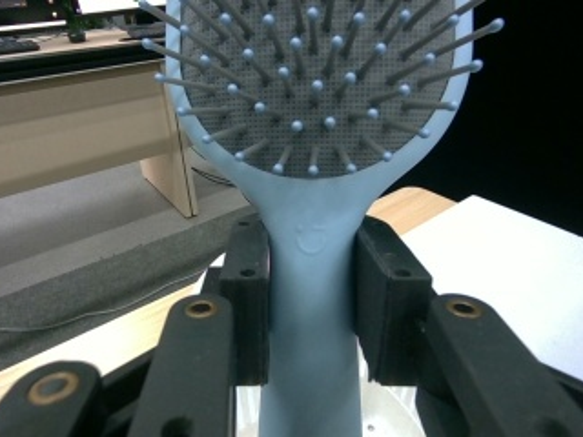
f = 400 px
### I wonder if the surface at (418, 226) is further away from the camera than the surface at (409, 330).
yes

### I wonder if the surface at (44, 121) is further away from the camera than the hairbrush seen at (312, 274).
yes

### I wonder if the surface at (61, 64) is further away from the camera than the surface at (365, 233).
yes

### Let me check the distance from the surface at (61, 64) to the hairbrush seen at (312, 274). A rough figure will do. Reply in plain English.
Somewhere around 98 cm.

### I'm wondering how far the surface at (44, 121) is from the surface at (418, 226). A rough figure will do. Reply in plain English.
About 131 cm.

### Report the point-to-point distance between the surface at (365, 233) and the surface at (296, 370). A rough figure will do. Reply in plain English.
About 4 cm.

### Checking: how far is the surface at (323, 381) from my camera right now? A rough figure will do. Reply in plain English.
10 cm, roughly.

